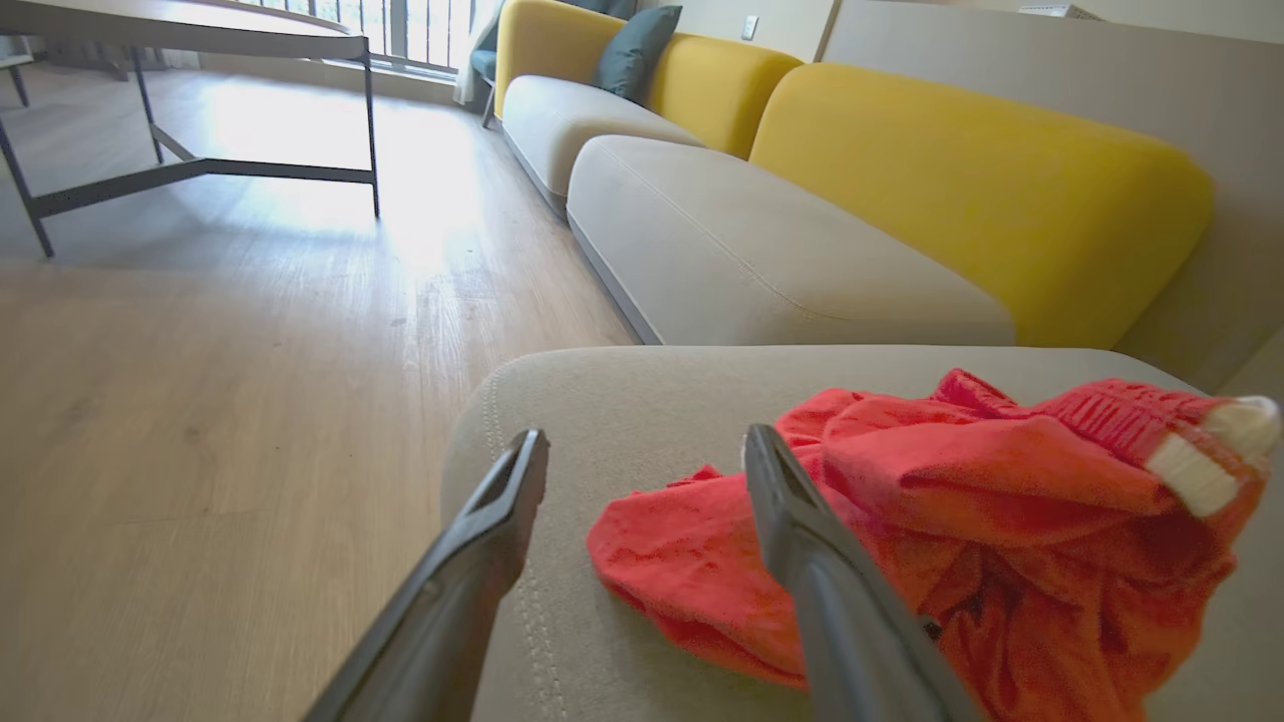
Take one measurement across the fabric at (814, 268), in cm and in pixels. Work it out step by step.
Physical span ≈ 96.6 cm
Edge pixels: (574, 227), (994, 299)
Apparent span = √((994 − 574)² + (299 − 227)²) = 426 px
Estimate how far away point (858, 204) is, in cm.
116.2
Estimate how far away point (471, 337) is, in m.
1.011
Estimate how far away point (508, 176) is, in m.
1.938
